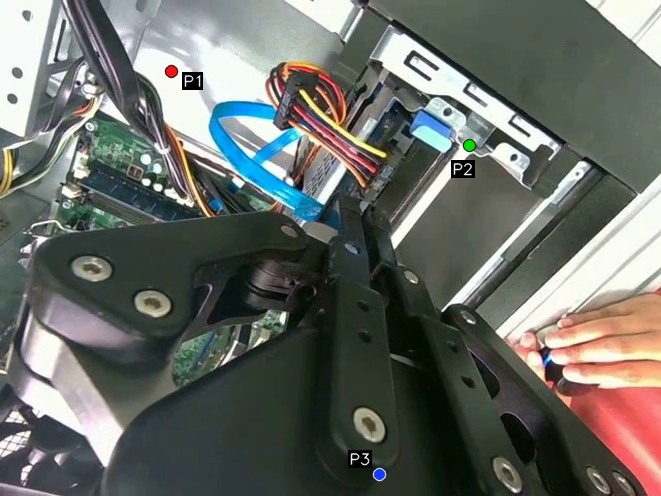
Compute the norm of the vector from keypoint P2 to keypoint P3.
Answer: approximately 14.2 centimetres
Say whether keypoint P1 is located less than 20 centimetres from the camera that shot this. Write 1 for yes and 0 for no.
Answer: 0
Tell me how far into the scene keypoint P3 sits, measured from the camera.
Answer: approximately 6.1 centimetres
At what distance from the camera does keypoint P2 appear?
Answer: approximately 17.0 centimetres
